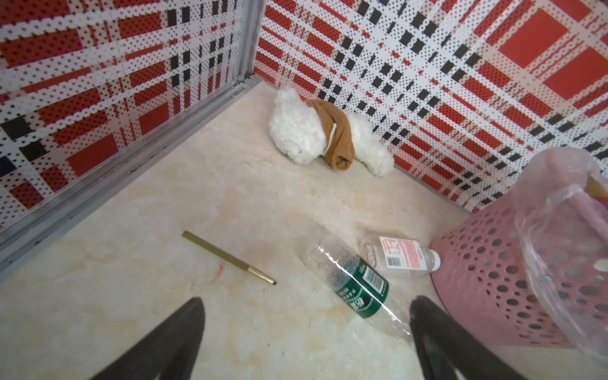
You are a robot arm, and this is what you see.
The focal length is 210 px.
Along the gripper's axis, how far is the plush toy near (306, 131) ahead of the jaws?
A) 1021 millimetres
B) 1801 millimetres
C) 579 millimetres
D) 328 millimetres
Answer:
D
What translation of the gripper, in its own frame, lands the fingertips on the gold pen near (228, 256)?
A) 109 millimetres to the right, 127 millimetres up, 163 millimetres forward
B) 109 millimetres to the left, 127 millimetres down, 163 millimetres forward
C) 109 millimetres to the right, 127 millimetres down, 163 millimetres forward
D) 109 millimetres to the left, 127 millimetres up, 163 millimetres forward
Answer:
B
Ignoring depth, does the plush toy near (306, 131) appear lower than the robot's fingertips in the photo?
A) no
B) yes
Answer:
A
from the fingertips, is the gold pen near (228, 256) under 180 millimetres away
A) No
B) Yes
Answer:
A
